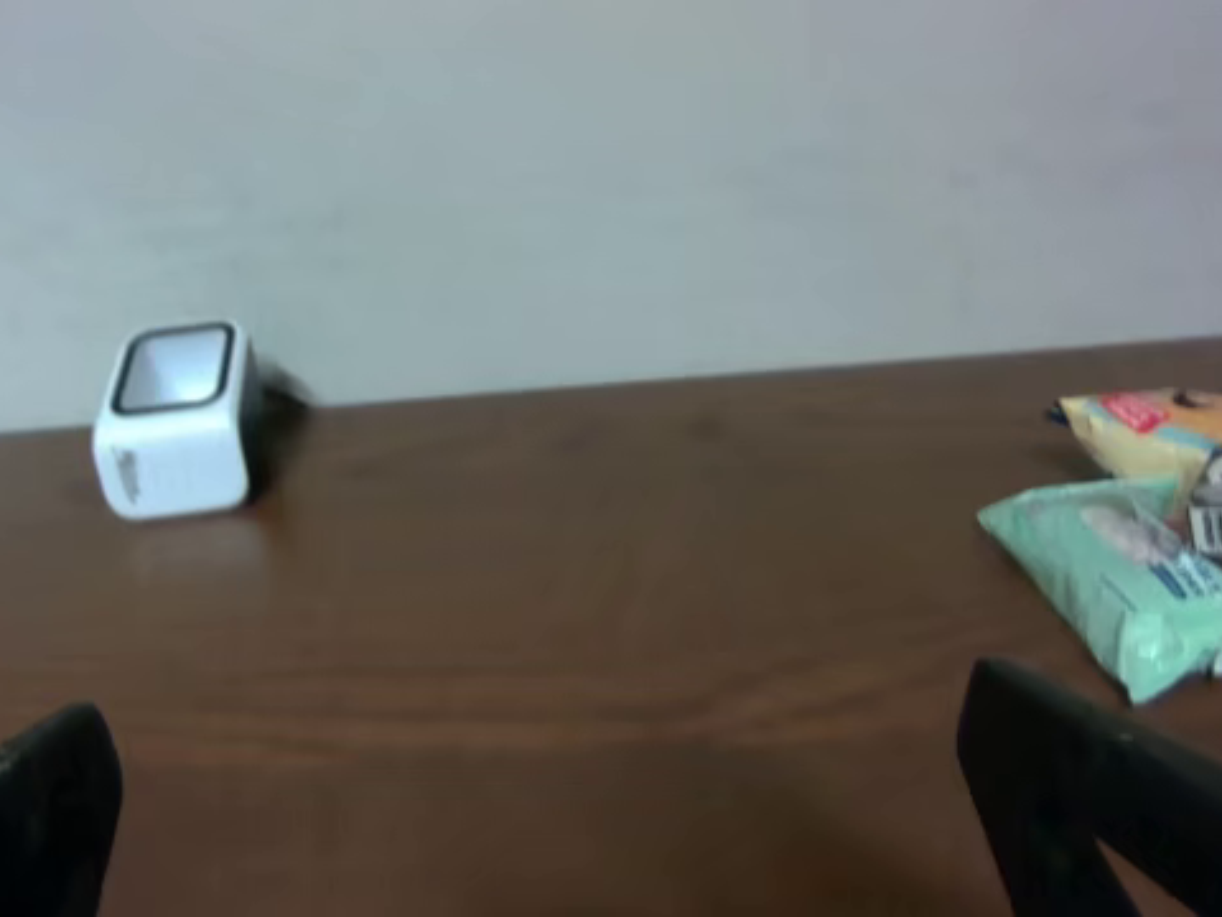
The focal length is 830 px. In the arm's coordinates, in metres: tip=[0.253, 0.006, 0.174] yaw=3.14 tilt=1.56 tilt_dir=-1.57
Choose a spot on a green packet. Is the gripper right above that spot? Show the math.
Green packet: at (1169, 622)
Spot straight below the gripper: below the picture
Gap right in the picture ≈ 0.239 m
Gap up in the picture ≈ 0.186 m
Picture right, in the arm's axes = (cos(yaw), sin(yaw)) = (cos(3.14), sin(3.14)) = (-1.000, 0.002)
Picture up, in the arm's axes = (-sin(yaw), cos(yaw)) = (-0.002, -1.000)
Move = gap right × picture right + gap up × picture up = 0.239 × (-1.000, 0.002) + 0.186 × (-0.002, -1.000) = (-0.239, -0.186) m
Target = tip + move = (0.253, 0.006) + (-0.239, -0.186) = (0.014, -0.180) m
Distance to move = √((-0.239)² + (-0.186)²) = 0.303 m
Lined up (within 0.02 m)? 0.303 ≥ 0.02, so no
